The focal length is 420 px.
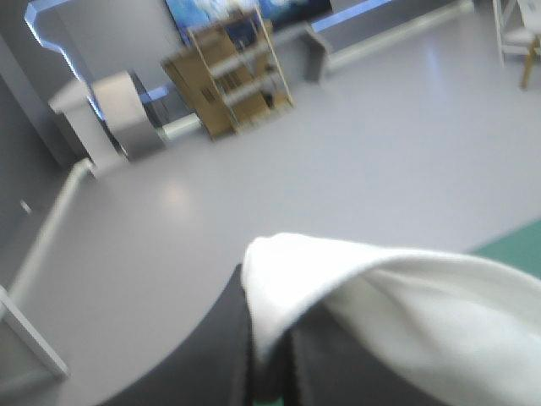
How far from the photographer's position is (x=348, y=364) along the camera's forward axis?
0.226ft

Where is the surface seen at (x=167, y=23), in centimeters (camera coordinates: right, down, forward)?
(-118.6, -190.3, 503.0)

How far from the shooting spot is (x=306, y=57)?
5079mm

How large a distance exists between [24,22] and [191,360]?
5989 mm

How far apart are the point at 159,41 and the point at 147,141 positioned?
1228mm

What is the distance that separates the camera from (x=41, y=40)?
5069 millimetres

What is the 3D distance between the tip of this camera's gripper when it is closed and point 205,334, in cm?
4.2

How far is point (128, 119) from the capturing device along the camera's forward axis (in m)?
4.906

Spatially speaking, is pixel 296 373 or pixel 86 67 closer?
pixel 296 373

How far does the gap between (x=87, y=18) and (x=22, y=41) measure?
87.4cm

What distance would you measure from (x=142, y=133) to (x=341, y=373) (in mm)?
5177

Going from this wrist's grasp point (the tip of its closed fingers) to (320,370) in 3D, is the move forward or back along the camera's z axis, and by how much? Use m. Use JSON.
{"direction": "back", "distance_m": 0.053}

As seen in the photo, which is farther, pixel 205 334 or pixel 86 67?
pixel 86 67

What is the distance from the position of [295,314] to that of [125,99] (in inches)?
201.36

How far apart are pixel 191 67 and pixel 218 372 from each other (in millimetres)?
4541

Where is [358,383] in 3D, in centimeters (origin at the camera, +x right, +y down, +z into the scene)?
(1.4, 3.0, 6.4)

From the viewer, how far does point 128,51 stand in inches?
202.06

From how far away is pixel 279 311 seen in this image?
90 millimetres

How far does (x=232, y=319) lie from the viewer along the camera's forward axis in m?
0.085

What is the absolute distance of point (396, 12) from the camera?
17.426ft

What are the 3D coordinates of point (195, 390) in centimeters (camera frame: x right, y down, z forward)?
(-1.0, 3.0, 6.1)

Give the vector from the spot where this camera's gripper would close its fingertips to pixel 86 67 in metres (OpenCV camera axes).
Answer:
(-2.219, -1.447, 5.065)

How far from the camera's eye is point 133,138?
16.407ft
